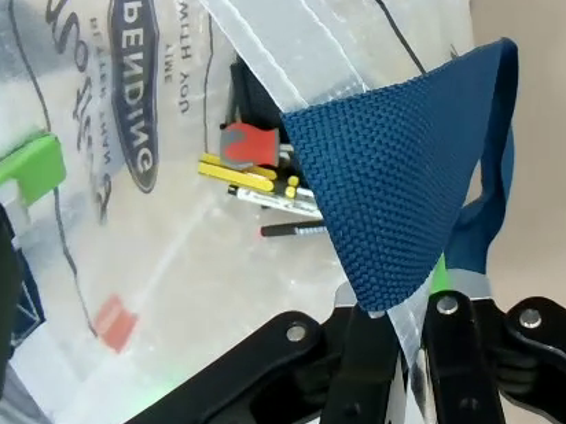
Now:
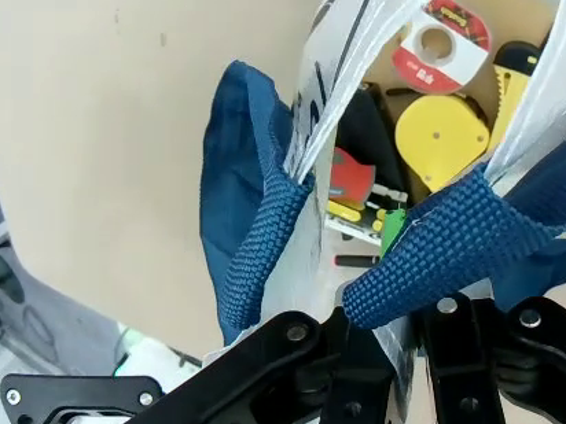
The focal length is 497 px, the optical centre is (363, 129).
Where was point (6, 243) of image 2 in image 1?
out of view
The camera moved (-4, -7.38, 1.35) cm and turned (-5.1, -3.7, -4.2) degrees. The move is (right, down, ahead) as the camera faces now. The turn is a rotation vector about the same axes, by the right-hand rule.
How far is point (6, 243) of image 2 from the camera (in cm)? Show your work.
Match in image 1: out of view, so can't triangulate
Depth by eye: about 229.4 cm
